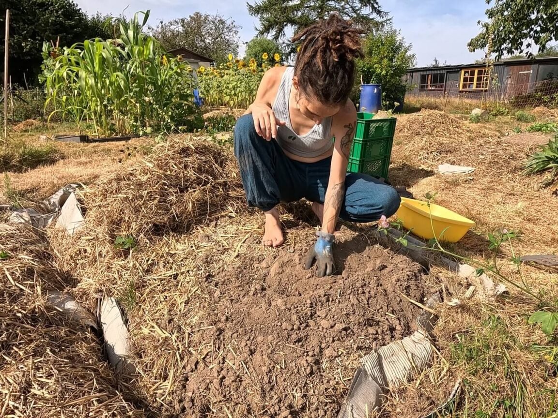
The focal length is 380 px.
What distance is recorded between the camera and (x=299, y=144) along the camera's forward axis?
72.1 inches

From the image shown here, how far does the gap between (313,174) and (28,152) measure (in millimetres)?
3389

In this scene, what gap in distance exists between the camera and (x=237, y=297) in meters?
1.62

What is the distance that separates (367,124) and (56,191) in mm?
2589

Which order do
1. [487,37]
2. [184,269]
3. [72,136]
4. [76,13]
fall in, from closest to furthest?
[184,269]
[72,136]
[487,37]
[76,13]

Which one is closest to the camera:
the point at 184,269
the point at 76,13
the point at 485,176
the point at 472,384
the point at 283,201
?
the point at 472,384

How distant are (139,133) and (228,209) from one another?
11.5 feet

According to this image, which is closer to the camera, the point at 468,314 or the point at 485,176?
the point at 468,314

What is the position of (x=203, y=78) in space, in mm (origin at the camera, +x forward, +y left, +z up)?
(9907, 1952, 3411)

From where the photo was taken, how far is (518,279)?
78.6 inches

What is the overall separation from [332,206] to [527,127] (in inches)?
302

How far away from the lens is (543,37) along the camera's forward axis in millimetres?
10469

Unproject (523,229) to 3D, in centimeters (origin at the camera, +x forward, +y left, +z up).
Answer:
(287, -191, -16)

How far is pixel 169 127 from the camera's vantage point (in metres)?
5.16

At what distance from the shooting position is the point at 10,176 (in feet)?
11.1

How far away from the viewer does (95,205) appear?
7.40ft

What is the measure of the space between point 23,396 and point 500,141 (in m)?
5.64

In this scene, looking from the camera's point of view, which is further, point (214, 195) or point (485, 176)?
point (485, 176)

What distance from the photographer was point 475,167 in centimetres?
454

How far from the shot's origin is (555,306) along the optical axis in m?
1.51

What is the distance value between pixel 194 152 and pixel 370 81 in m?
10.7

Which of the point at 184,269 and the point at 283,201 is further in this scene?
the point at 283,201

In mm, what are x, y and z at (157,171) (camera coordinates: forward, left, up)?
(2202, 699, 216)
